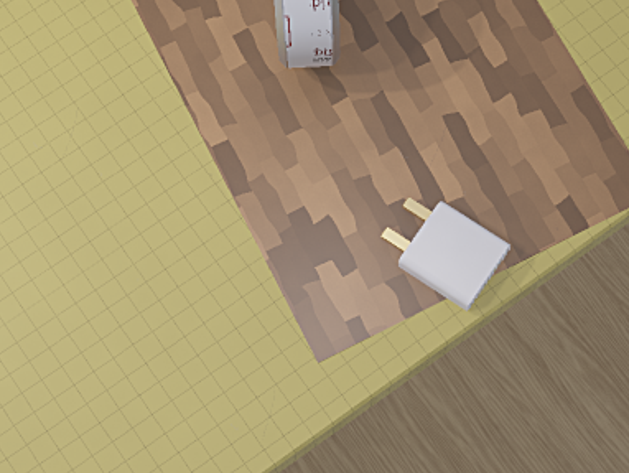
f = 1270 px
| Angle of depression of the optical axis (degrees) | 72° |
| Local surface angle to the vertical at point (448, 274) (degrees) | 89° |
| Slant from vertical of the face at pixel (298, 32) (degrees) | 30° |
